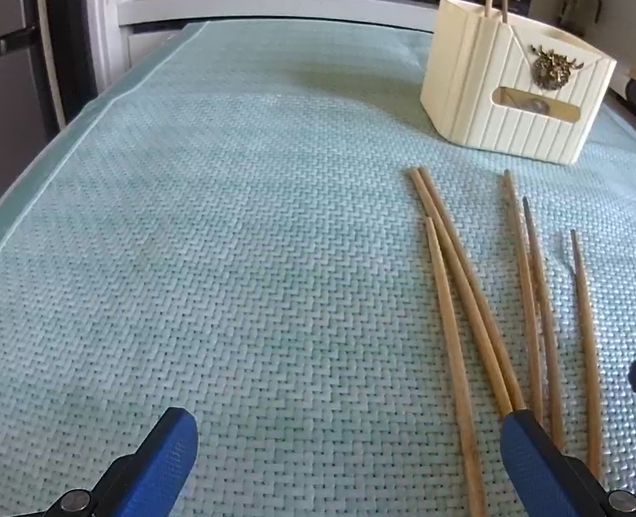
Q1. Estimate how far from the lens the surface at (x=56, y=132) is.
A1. 31.4 in

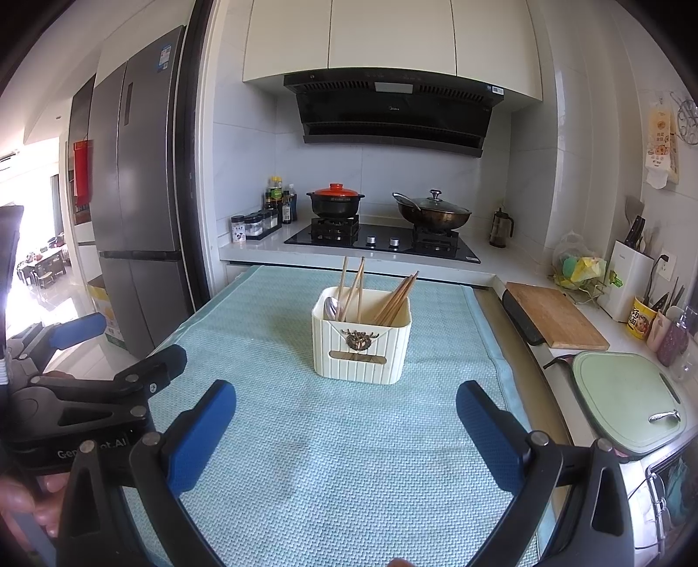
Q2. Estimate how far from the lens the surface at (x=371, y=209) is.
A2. 53.6 in

